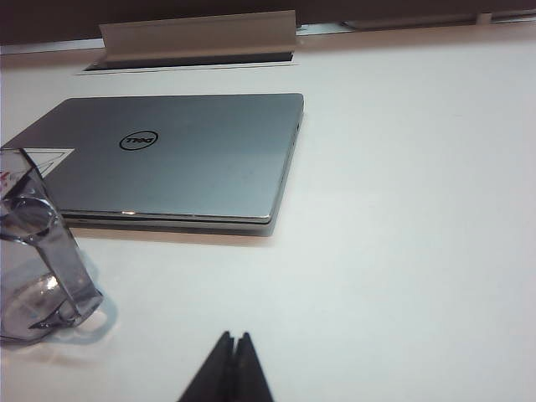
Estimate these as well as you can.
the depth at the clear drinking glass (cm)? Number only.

28.0

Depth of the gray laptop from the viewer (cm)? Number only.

35.2

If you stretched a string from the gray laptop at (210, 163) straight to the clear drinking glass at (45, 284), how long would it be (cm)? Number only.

16.1

